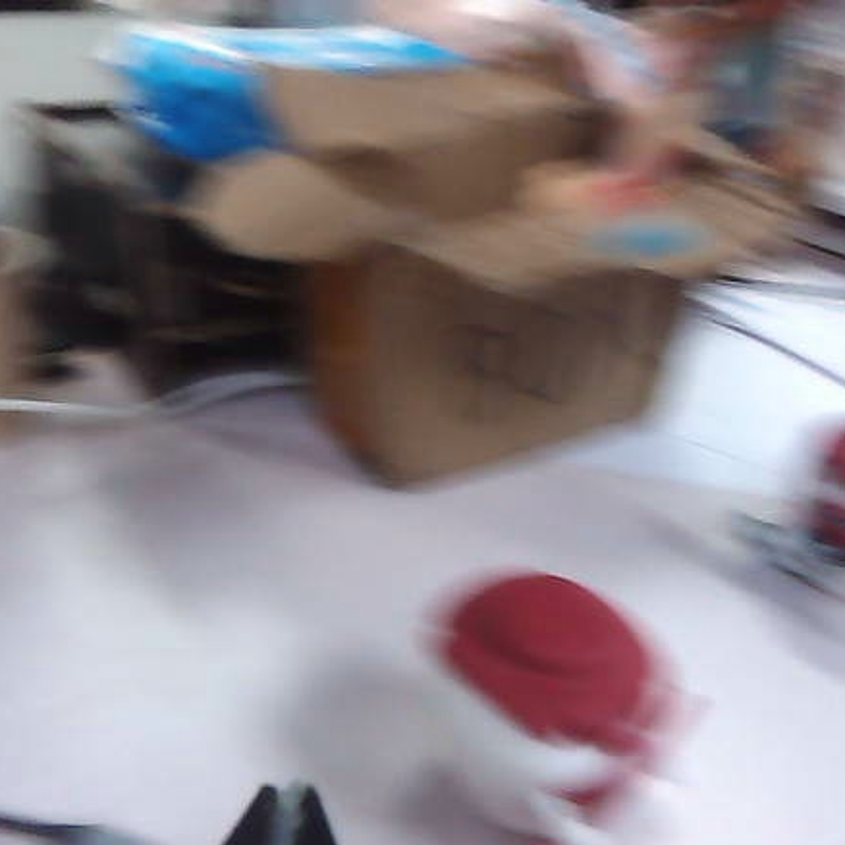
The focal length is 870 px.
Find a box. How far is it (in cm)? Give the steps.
Pixel: (516, 369)
Opposite edges: (265, 85), (653, 385)
Span in the image = sqrt((653 - 265)**2 + (385 - 85)**2) = 490 px
Physical span ~ 25.0 cm
Depth = focal length * physical span / span in the image = 870 * 25.0 / 490 = 44.4 cm
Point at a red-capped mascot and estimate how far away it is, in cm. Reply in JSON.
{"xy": [545, 676], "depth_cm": 23.3}
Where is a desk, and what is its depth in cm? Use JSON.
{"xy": [132, 639], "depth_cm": 32.9}
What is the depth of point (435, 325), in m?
0.382
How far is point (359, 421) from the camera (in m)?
0.424
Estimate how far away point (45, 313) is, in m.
0.547
